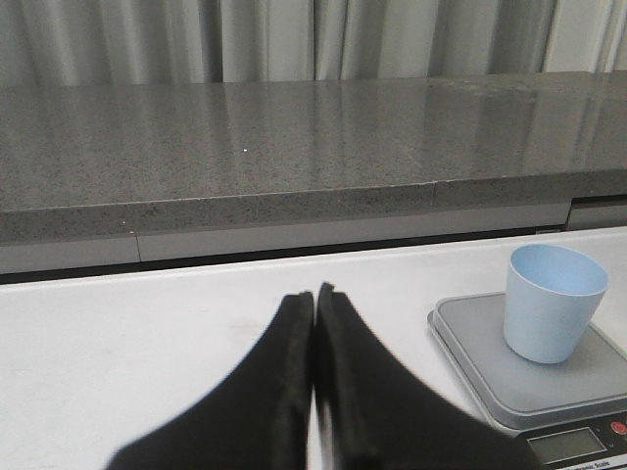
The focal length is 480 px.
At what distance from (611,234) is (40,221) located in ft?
2.43

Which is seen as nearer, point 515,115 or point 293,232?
point 293,232

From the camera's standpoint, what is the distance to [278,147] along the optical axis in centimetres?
71.9

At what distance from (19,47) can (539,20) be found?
1193mm

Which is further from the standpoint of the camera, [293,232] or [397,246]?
[397,246]

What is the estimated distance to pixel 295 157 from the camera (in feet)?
2.24

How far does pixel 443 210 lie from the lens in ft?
2.11

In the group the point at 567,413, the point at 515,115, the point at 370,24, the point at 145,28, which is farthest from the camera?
the point at 370,24

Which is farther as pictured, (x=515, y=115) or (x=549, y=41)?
(x=549, y=41)

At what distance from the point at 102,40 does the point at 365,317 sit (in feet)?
2.95

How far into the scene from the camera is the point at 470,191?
2.047 ft

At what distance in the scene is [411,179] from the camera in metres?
0.61

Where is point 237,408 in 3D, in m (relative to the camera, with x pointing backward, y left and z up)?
(-0.069, 0.011, -0.028)

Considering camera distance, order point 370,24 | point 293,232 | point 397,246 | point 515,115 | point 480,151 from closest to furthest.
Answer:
1. point 293,232
2. point 397,246
3. point 480,151
4. point 515,115
5. point 370,24

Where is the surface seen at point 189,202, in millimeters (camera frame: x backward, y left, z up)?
(-560, 145, 13)

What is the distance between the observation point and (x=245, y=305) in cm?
53.6

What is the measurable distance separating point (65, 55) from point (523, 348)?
1.04 metres

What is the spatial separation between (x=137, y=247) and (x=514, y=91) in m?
0.85

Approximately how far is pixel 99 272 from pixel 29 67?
698 mm

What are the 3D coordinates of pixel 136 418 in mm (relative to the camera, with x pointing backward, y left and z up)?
(-406, 149, -172)

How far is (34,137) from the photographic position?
0.75 m

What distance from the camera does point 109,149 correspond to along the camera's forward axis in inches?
27.79

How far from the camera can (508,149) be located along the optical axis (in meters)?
0.72
